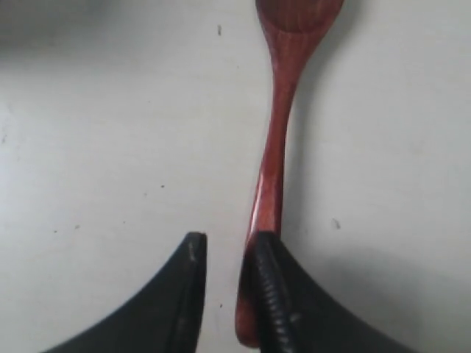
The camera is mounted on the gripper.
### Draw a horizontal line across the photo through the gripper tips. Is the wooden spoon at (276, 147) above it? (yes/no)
yes

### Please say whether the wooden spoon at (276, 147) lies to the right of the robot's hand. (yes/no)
yes

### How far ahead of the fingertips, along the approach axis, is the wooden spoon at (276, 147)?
38 mm

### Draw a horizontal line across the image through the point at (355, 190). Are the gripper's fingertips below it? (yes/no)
yes

